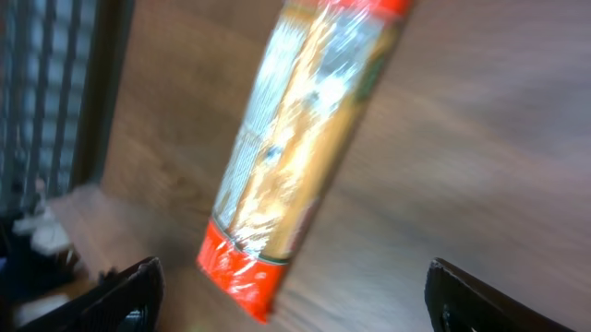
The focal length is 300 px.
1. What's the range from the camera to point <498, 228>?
165 millimeters
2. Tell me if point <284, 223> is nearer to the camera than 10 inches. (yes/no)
yes
